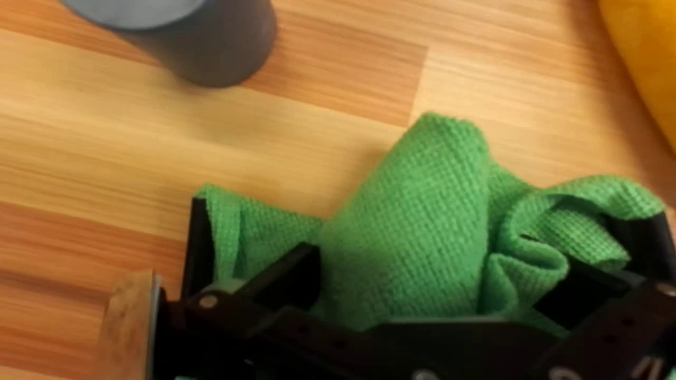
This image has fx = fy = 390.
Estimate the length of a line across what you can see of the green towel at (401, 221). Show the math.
Actual span ≈ 15.2 cm
Opposite edges: (212, 225), (649, 216)
Span in pixels = √((649 − 212)² + (225 − 216)²) = 437 px
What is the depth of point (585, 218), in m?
0.138
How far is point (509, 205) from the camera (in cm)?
14.4
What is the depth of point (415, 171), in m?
0.123
